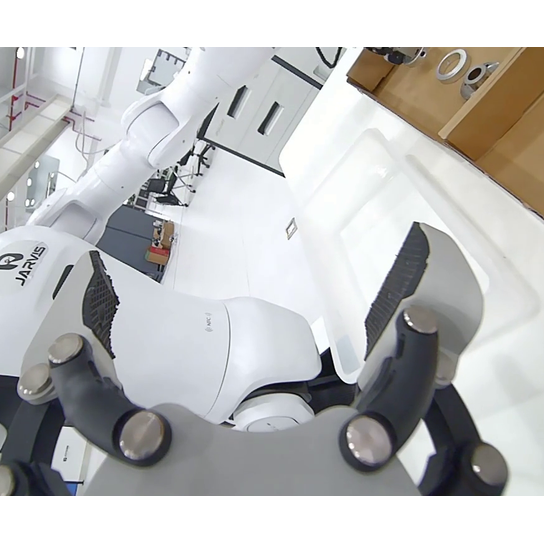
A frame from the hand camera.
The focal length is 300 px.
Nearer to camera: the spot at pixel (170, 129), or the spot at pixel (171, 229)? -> The spot at pixel (170, 129)
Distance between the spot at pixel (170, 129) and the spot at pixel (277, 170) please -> 762 millimetres
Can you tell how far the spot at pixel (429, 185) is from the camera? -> 423 millimetres
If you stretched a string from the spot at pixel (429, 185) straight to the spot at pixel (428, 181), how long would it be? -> 11 millimetres
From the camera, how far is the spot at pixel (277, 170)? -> 1187 millimetres
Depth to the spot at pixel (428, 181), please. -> 429 millimetres
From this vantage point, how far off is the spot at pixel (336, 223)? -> 599 millimetres
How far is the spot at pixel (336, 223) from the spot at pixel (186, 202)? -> 4865 millimetres
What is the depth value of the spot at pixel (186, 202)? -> 5039 millimetres
